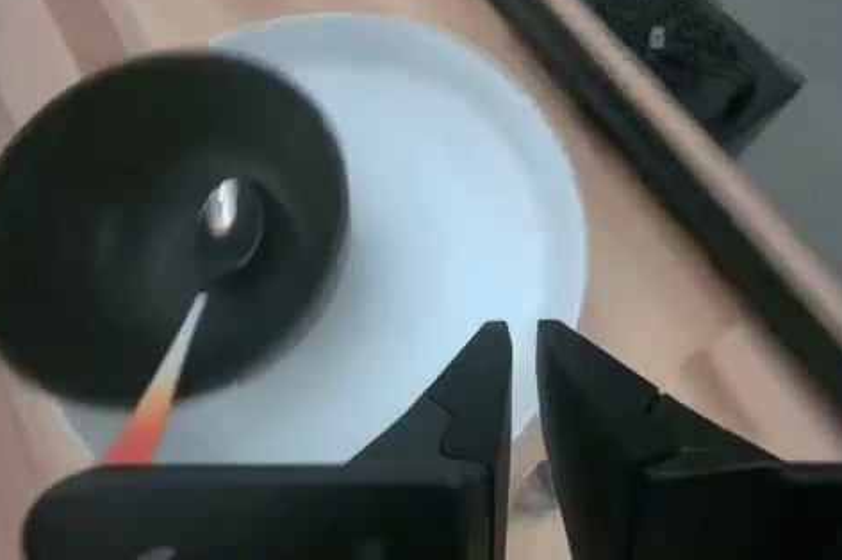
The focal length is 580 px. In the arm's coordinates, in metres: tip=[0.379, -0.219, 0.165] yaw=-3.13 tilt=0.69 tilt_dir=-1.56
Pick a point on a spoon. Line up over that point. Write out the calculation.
Spoon: at (234, 205)
Where the gripper would land: (489, 401)
Offset right in the picture ≈ -0.122 m
Offset up in the picture ≈ 0.089 m
Picture right, in the arm's axes = (cos(yaw), sin(yaw)) = (cos(-3.13), sin(-3.13)) = (-1.000, -0.012)
Picture up, in the arm's axes = (-sin(yaw), cos(yaw)) = (0.012, -1.000)
Move = offset right * picture right + offset up * picture up = -0.122 * (-1.000, -0.012) + 0.089 * (0.012, -1.000) = (0.123, -0.088) m
Goal = tip + move = (0.379, -0.219) + (0.123, -0.088) = (0.502, -0.307) m
Length of the move = sqrt(0.123^2 + (-0.088)^2) = 0.151 m
Lined up before moving (within 0.02 m)? 0.151 >= 0.02, so no
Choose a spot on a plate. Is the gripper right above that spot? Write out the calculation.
Plate: at (468, 255)
Where the gripper would land: (489, 401)
Offset right in the picture ≈ -0.010 m
Offset up in the picture ≈ 0.072 m
Picture right, in the arm's axes = (cos(yaw), sin(yaw)) = (cos(-3.13), sin(-3.13)) = (-1.000, -0.012)
Picture up, in the arm's axes = (-sin(yaw), cos(yaw)) = (0.012, -1.000)
Move = offset right * picture right + offset up * picture up = -0.010 * (-1.000, -0.012) + 0.072 * (0.012, -1.000) = (0.011, -0.072) m
Goal = tip + move = (0.379, -0.219) + (0.011, -0.072) = (0.390, -0.291) m
Length of the move = sqrt(0.011^2 + (-0.072)^2) = 0.073 m
Lined up (within 0.02 m)? 0.073 >= 0.02, so no
